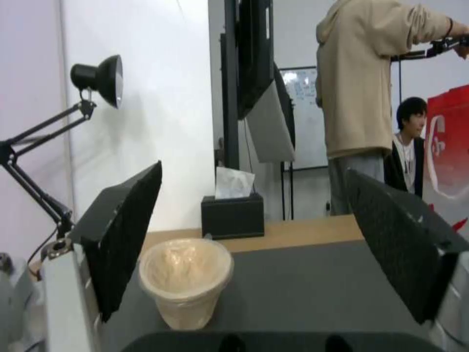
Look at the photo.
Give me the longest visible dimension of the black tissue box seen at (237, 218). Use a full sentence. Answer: The maximum extent of the black tissue box seen at (237, 218) is roughly 19.3 cm.
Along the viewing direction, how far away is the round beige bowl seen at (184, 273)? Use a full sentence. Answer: The picture puts the round beige bowl seen at (184, 273) at a depth of 46.6 cm.
